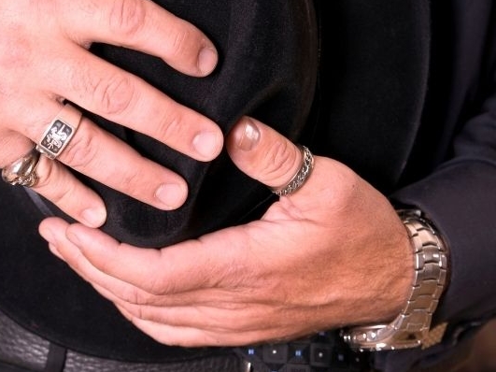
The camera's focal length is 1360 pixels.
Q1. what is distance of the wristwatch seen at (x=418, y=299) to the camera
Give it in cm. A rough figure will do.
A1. about 63 cm

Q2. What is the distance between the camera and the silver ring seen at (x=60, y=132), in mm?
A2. about 540 mm

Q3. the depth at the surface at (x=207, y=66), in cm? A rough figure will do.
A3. about 54 cm

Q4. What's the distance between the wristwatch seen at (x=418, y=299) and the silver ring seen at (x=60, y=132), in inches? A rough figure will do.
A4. about 8 in

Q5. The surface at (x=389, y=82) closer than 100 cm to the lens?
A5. yes

